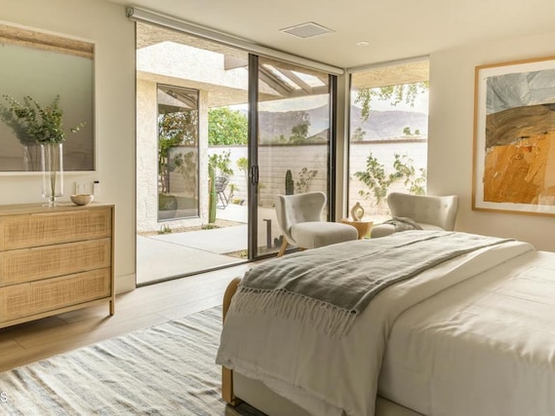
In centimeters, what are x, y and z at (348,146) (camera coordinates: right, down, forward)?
(100, -86, 657)

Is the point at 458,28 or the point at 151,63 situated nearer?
the point at 458,28

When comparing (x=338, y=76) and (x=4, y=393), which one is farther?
(x=338, y=76)

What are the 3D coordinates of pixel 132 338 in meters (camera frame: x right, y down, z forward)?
(-0.94, 0.85, 3.04)

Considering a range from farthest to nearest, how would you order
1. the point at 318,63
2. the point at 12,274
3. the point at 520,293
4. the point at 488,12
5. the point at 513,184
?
1. the point at 318,63
2. the point at 513,184
3. the point at 488,12
4. the point at 12,274
5. the point at 520,293

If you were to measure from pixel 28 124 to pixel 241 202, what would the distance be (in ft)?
17.5

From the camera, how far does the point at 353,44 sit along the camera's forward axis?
16.7 ft

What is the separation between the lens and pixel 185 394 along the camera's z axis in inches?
91.4

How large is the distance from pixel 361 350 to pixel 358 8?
10.5 ft

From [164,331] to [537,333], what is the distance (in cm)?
234

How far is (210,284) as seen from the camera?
4.42 metres

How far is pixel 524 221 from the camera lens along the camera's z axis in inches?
193

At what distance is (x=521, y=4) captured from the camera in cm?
382

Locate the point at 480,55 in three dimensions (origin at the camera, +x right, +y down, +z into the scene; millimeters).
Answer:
(2205, -1664, 5084)

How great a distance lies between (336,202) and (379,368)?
4971 millimetres

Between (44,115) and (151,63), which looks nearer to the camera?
(44,115)

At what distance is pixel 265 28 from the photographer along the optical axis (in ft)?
15.0

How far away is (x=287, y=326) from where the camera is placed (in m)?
1.87

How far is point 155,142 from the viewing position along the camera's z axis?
6732 mm

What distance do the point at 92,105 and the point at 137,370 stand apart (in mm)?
2183

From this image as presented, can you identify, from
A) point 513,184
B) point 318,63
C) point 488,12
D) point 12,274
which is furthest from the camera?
point 318,63

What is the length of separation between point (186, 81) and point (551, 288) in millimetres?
5758

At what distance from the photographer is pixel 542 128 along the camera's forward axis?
4646mm
